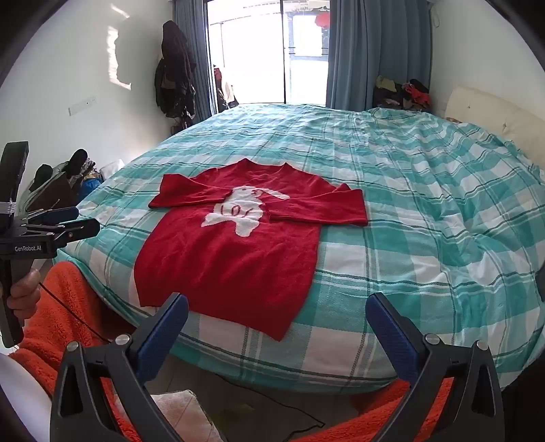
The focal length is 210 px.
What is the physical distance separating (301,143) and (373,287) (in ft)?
2.181

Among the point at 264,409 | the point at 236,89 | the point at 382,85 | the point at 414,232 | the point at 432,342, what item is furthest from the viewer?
the point at 236,89

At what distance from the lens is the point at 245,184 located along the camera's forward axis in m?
0.546

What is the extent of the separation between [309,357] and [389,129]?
1289mm

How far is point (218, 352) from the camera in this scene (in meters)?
0.288

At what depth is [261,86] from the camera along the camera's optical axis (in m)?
2.467

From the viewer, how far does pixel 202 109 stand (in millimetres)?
2357

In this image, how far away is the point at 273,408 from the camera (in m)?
0.511

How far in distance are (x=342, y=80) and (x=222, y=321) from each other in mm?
2423

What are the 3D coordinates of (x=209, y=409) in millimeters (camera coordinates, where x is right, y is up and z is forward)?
(-222, -596, 502)

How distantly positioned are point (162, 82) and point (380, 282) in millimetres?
2790

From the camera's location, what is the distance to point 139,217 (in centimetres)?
45.4

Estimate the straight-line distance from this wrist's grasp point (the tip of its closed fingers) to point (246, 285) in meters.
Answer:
0.184

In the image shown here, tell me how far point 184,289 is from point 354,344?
271mm

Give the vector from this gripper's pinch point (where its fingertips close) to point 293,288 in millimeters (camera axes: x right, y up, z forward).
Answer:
(25, -41, 168)

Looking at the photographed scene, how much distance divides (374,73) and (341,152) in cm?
179.9

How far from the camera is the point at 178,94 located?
188.5 cm

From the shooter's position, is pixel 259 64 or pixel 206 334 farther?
pixel 259 64

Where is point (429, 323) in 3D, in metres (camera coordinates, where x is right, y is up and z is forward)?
(0.242, -0.140, 0.242)

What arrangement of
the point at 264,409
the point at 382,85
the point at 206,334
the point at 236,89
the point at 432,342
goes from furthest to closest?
the point at 236,89, the point at 382,85, the point at 264,409, the point at 206,334, the point at 432,342

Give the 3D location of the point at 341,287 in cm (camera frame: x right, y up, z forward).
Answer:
(10.1, -8.1, 30.4)

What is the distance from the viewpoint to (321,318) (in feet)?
0.898

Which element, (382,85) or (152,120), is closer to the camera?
(382,85)

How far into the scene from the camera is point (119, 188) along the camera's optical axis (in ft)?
2.027

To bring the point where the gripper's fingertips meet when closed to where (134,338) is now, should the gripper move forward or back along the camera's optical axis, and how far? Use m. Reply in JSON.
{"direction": "back", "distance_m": 0.061}

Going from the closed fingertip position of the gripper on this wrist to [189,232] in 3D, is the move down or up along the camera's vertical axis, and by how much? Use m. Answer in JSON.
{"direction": "up", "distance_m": 0.042}

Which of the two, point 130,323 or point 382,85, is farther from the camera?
point 382,85
